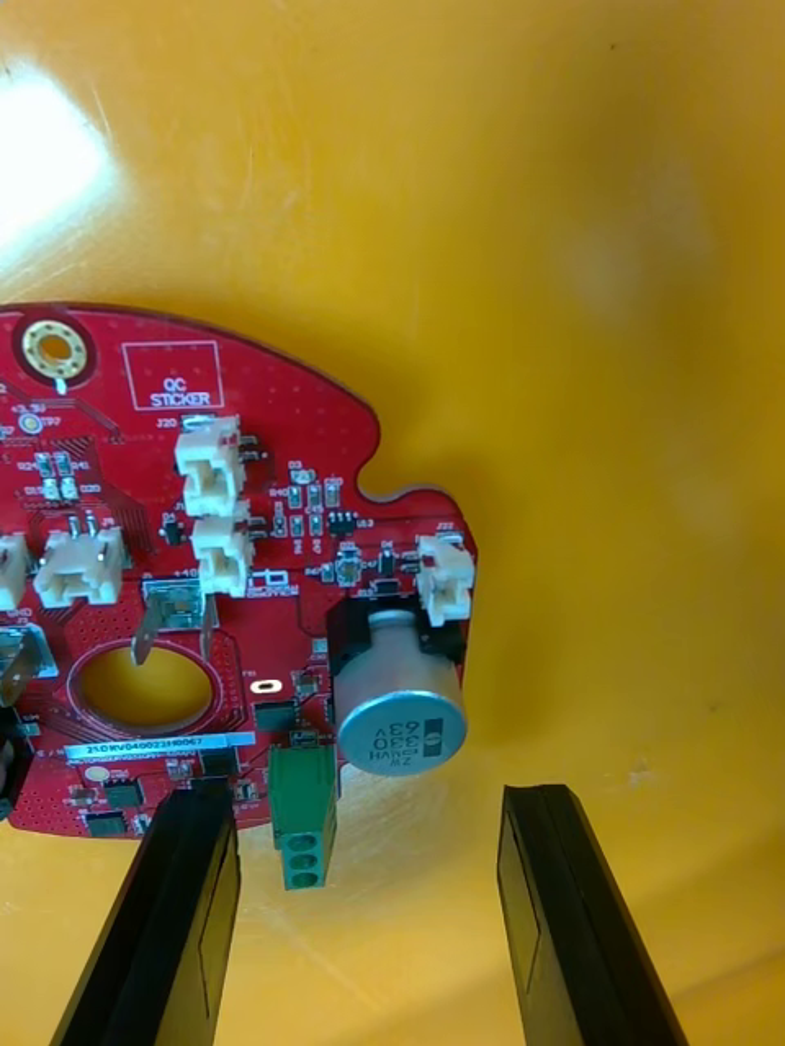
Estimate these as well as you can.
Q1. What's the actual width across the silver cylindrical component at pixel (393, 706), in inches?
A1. 0.6 inches

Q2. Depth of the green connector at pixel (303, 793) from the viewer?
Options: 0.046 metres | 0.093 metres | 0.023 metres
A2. 0.093 metres

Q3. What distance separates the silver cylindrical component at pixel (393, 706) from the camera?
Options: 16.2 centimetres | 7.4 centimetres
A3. 7.4 centimetres

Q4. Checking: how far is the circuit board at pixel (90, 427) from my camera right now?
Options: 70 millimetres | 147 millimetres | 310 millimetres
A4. 70 millimetres

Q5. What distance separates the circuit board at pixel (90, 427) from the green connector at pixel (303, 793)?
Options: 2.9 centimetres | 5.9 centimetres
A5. 5.9 centimetres

